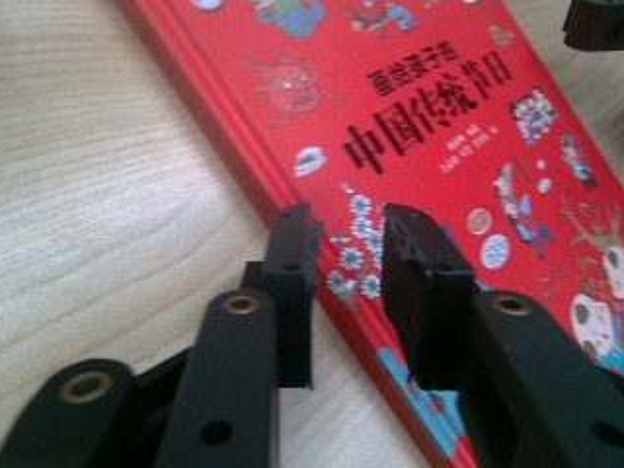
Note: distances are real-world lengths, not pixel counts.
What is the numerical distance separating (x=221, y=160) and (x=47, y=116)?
4.6cm

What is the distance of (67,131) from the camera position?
10.7cm

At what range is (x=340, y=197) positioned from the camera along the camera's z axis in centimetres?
11.5

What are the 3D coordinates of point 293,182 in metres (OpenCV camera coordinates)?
(-0.005, -0.013, 0.107)

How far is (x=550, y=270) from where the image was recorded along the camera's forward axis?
6.37 inches

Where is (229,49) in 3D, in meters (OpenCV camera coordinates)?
(-0.022, -0.049, 0.113)

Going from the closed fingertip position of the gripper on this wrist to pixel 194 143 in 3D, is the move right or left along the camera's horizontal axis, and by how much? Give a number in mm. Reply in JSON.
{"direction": "left", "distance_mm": 38}

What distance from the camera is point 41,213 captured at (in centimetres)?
9.9

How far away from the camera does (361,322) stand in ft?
0.348

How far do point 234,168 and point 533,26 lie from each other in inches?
9.14

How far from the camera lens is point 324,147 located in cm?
11.7

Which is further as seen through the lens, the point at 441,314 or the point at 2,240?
the point at 2,240

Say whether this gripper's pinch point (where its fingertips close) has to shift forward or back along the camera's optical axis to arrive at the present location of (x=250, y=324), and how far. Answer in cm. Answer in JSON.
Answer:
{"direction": "back", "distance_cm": 5.0}

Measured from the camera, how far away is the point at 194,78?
0.102 meters

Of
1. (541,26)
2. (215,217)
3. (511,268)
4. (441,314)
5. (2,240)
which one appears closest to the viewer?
(441,314)

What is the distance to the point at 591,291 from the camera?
0.171 meters

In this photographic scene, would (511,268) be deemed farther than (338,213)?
Yes

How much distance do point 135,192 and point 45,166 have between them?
0.021 m

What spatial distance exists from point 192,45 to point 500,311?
3.68 inches

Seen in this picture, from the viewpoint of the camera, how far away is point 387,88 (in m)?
0.144

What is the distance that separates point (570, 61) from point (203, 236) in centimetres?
25.7

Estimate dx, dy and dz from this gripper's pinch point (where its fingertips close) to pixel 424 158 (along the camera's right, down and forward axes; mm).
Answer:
(29, -27, 31)

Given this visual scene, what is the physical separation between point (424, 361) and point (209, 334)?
0.128 ft

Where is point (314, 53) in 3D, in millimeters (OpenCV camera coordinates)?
(1, -55, 130)

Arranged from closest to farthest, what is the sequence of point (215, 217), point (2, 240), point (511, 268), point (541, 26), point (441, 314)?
1. point (441, 314)
2. point (2, 240)
3. point (215, 217)
4. point (511, 268)
5. point (541, 26)

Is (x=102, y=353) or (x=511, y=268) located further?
(x=511, y=268)

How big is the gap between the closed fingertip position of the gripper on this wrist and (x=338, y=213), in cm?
0.7
